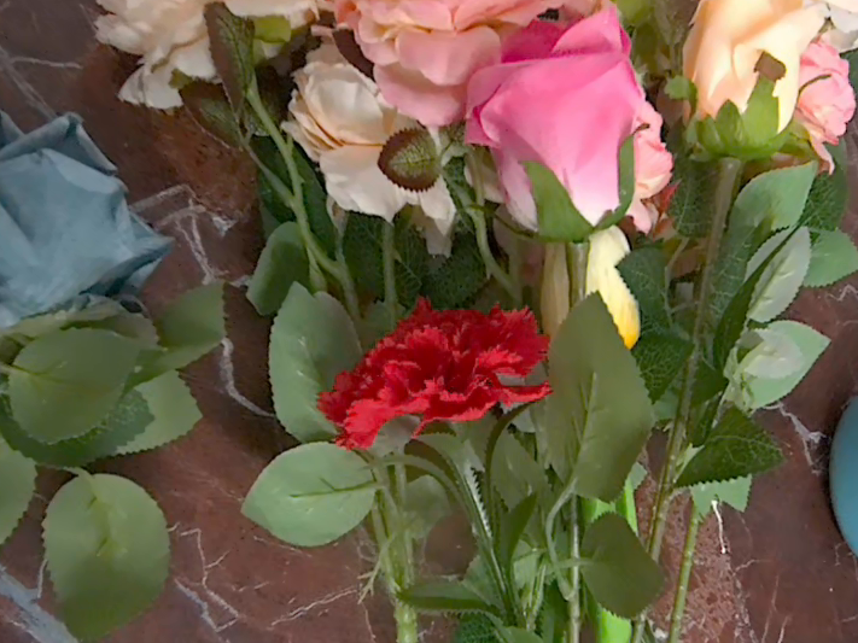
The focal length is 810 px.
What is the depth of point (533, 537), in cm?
28.6
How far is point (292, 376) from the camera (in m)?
0.262
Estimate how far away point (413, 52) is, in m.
0.235
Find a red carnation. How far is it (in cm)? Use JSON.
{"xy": [450, 368], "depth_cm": 23.2}
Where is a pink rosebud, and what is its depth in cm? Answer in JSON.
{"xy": [828, 101], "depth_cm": 33.8}
